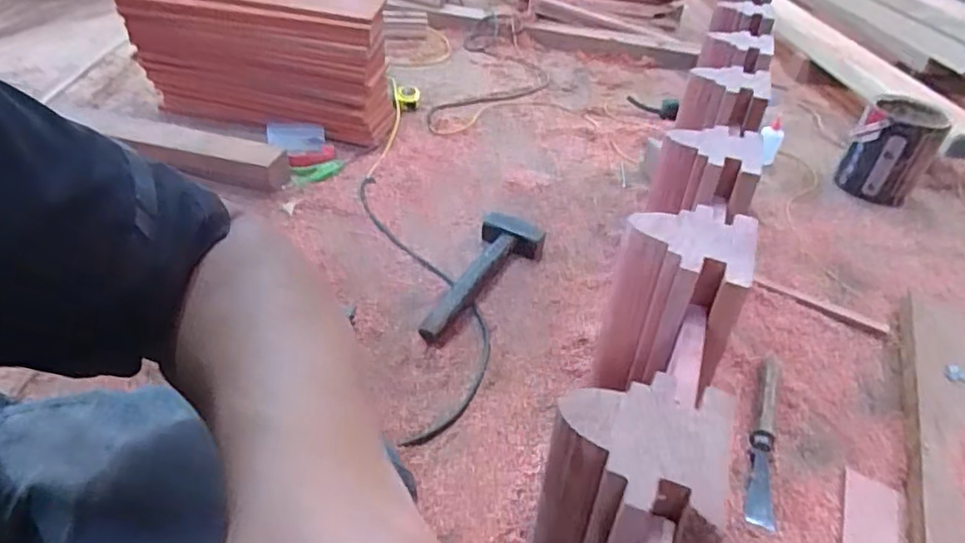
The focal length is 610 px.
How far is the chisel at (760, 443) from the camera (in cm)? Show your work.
Edge pixels: (763, 359), (760, 528)
True span parallel to the image plane ≈ 23.5 cm
Span in pixels = √((763 − 760)² + (528 − 359)²) = 169 px
Distance = focal length × true span ÷ span in pixels = 610 × 23.5 ÷ 169 = 84.8 cm
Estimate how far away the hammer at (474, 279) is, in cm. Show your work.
Edge pixels: (509, 215), (434, 342)
True span parallel to the image plane ≈ 25.4 cm
Span in pixels = √((509 − 434)² + (342 − 215)²) = 147 px
Distance = focal length × true span ÷ span in pixels = 610 × 25.4 ÷ 147 = 105.4 cm
